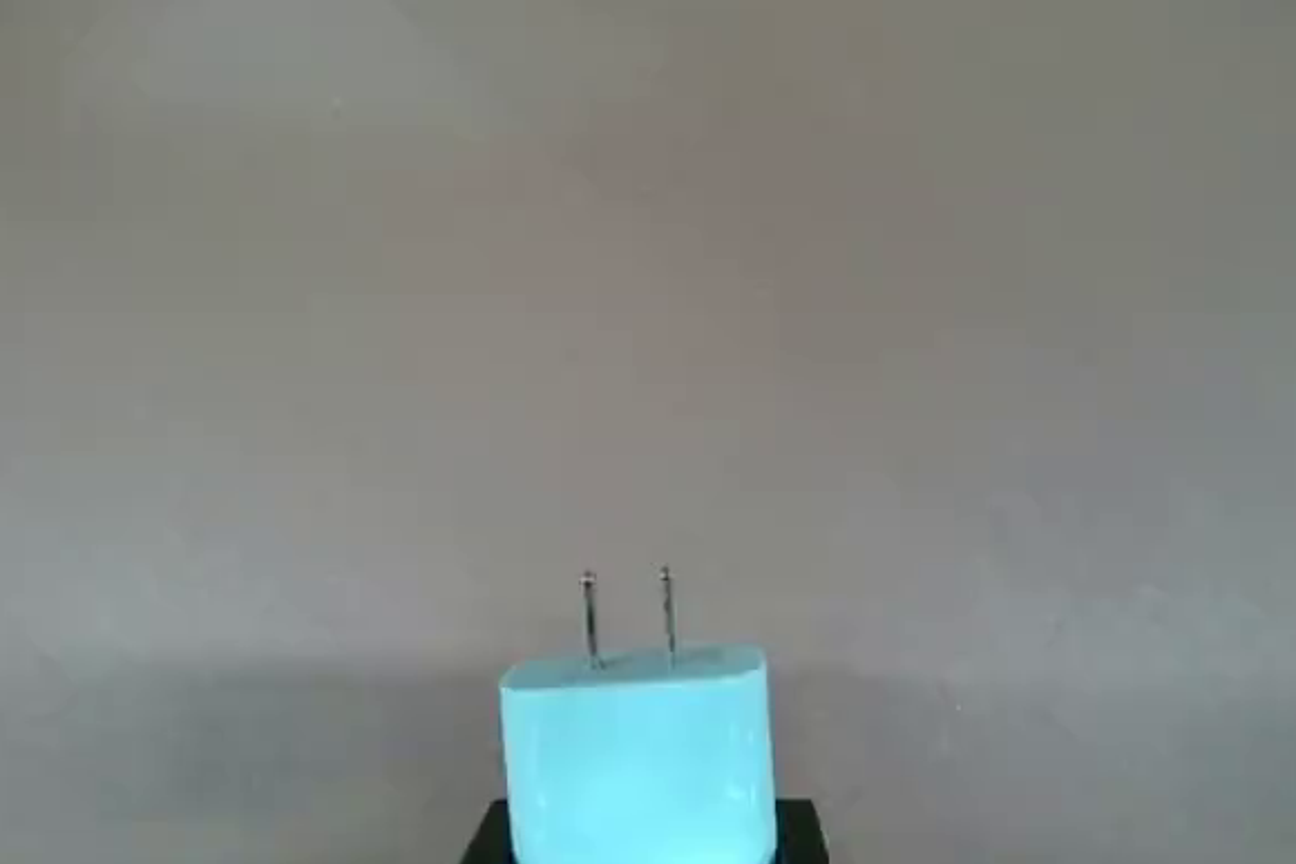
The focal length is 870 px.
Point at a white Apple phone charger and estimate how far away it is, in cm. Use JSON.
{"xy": [640, 760], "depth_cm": 12.5}
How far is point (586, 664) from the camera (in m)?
0.136
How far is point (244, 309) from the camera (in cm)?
21.9
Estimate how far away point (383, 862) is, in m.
0.192
